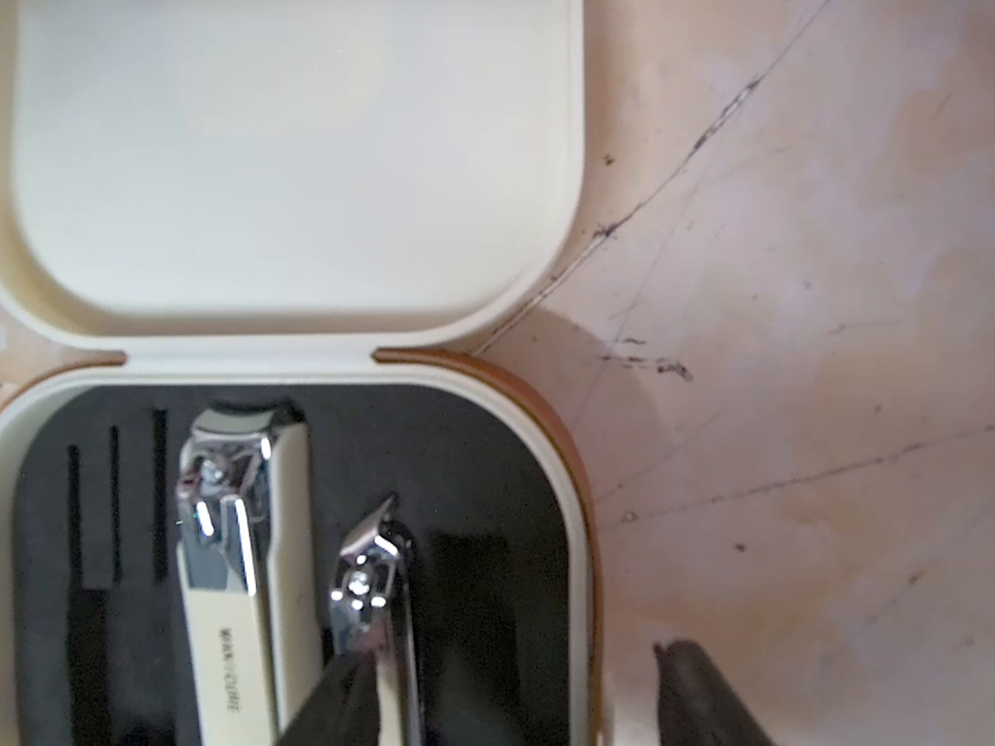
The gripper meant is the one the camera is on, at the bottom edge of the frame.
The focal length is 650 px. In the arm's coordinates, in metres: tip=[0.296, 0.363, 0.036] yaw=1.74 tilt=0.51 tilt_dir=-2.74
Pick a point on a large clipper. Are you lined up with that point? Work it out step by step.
Large clipper: at (233, 619)
Going straight down, the gripper lands at: (515, 677)
Error right in the image ≈ -0.043 m
Error up in the image ≈ 0.009 m
Image right, in the arm's axes = (cos(yaw), sin(yaw)) = (cos(1.74), sin(1.74)) = (-0.168, 0.986)
Image up, in the arm's axes = (-sin(yaw), cos(yaw)) = (-0.986, -0.168)
Move = error right × image right + error up × image up = -0.043 × (-0.168, 0.986) + 0.009 × (-0.986, -0.168) = (-0.002, -0.044) m
Target = tip + move = (0.296, 0.363) + (-0.002, -0.044) = (0.294, 0.319) m
Distance to move = √((-0.002)² + (-0.044)²) = 0.044 m
Lined up (within 0.02 m)? 0.044 ≥ 0.02, so no
